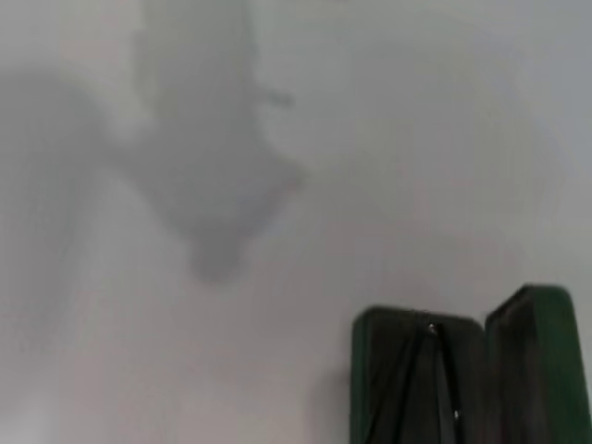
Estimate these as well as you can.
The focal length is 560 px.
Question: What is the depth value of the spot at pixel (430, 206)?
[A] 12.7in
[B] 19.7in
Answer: A

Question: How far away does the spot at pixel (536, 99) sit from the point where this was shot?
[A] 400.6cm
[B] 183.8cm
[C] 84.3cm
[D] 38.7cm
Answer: D

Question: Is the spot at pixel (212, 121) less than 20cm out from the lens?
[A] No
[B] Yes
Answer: A

